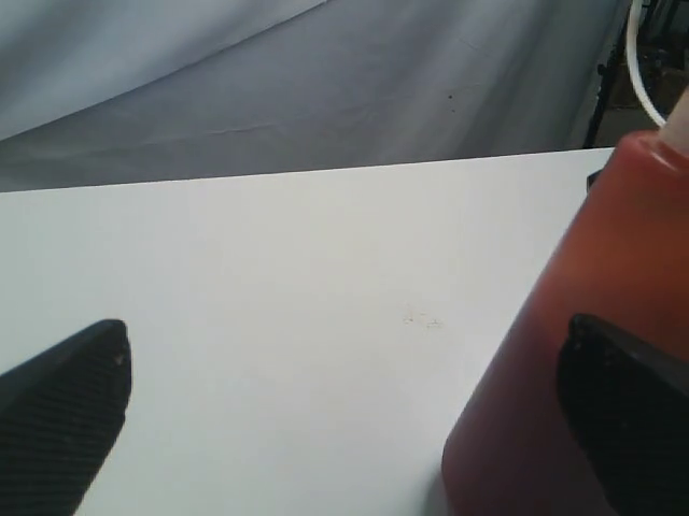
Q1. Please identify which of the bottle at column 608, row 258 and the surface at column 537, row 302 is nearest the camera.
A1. Looks like the bottle at column 608, row 258.

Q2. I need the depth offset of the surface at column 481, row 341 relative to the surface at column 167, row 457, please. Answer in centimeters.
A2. My estimate is 9.5 centimetres.

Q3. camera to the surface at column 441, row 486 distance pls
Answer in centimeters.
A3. It's roughly 22.9 centimetres from the lens.

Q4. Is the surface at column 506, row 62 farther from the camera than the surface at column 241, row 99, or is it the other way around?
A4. Looks like the surface at column 506, row 62.

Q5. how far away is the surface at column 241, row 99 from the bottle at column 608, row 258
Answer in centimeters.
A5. Estimated: 88.3 centimetres.

